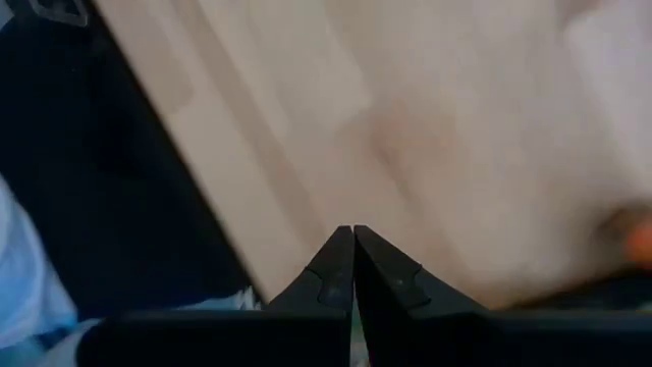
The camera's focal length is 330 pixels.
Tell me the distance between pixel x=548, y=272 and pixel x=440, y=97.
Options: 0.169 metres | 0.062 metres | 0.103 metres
0.169 metres

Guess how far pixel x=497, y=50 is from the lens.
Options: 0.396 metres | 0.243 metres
0.243 metres

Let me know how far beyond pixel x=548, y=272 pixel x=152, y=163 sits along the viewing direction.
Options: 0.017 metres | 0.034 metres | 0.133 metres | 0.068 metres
0.068 metres

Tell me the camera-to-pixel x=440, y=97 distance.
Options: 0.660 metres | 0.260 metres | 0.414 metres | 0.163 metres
0.260 metres

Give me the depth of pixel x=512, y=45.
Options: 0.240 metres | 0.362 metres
0.240 metres

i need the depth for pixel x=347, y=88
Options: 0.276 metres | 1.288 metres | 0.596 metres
0.276 metres

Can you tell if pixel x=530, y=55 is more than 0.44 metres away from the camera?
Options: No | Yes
No

